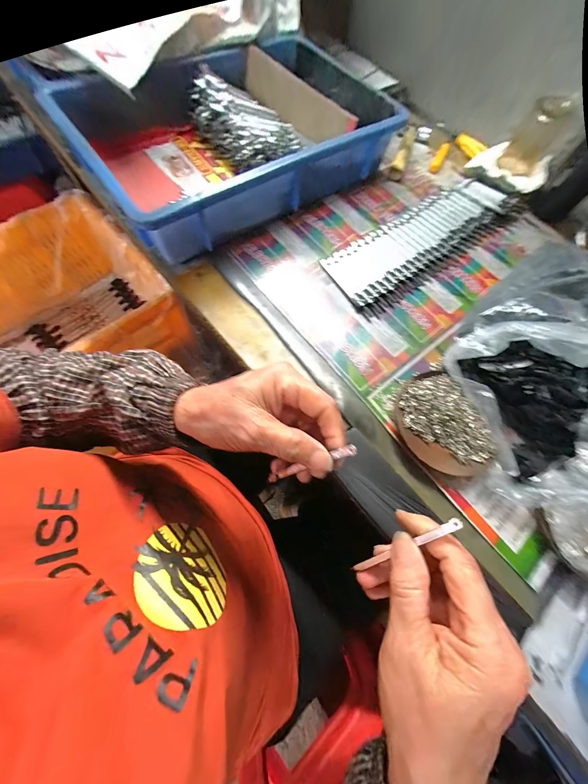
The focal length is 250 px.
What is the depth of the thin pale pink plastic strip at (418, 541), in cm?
16.9
